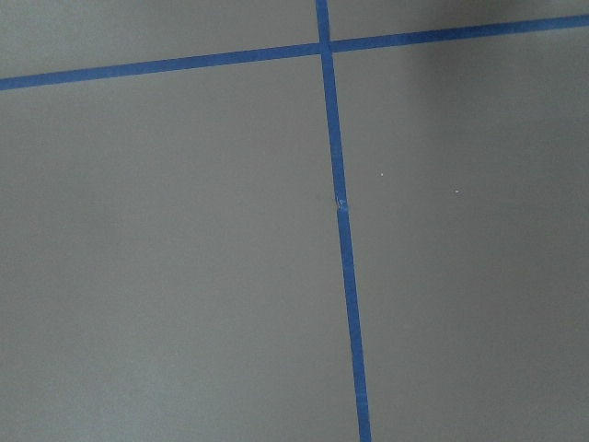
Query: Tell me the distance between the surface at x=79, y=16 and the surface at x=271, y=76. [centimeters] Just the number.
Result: 17
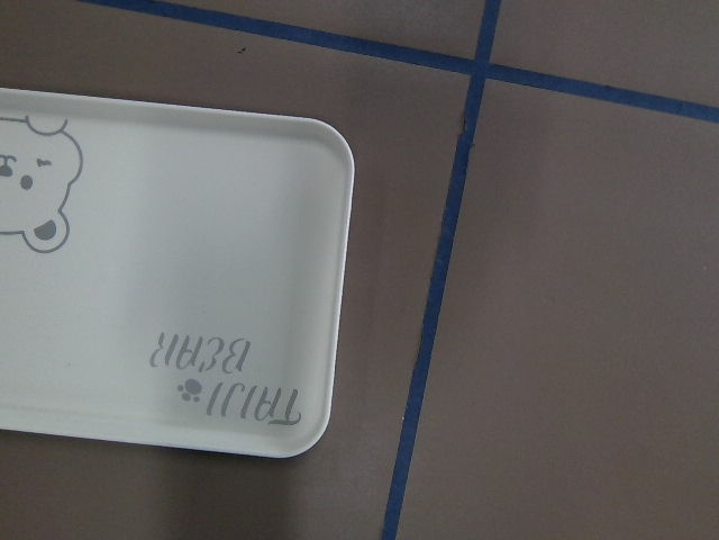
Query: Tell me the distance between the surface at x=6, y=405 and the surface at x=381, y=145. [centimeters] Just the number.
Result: 31
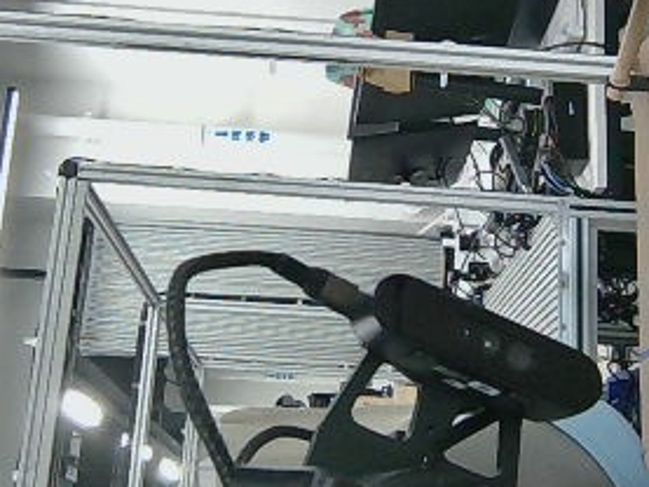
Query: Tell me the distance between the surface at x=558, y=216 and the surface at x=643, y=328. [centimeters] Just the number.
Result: 71
